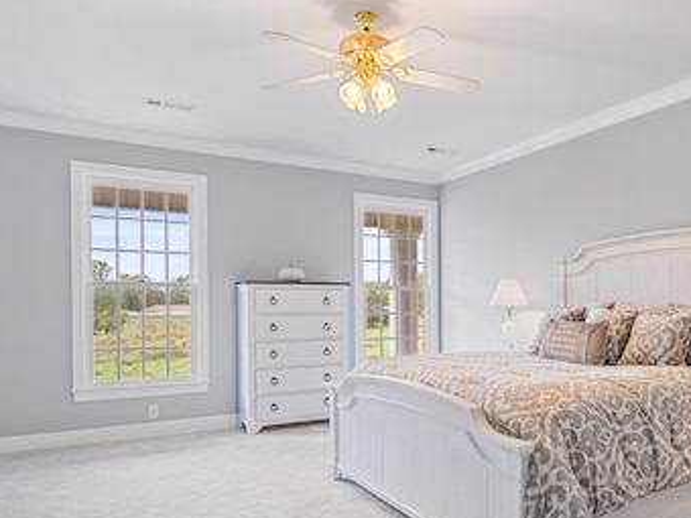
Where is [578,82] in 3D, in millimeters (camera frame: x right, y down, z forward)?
(1531, -1162, 3919)

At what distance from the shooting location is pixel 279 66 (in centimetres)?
394

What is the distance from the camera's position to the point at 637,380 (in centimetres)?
275

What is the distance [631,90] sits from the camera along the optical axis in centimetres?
404

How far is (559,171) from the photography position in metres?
5.11

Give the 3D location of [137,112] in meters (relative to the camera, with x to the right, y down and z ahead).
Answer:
(-1.54, -1.12, 5.12)

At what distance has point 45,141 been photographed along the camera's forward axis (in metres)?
5.44

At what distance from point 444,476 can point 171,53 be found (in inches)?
109

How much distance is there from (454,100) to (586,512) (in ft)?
9.83

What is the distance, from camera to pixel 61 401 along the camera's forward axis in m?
5.43

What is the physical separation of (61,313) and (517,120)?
3.93 meters

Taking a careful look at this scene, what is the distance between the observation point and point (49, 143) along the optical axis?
5.45m

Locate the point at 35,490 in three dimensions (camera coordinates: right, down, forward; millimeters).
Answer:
(-1831, 1405, 4217)

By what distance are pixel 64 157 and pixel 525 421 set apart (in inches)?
176

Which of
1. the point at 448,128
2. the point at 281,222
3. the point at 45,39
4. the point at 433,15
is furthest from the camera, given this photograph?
the point at 281,222

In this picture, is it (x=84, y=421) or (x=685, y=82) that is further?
(x=84, y=421)

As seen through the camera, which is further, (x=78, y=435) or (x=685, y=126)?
(x=78, y=435)

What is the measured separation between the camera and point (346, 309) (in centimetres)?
604

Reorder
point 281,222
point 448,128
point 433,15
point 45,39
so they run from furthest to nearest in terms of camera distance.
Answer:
point 281,222, point 448,128, point 45,39, point 433,15

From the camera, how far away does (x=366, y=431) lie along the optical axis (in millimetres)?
3710

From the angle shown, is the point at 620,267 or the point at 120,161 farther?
the point at 120,161

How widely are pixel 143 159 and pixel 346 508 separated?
11.8 feet

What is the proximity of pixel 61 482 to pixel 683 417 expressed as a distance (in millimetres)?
3759
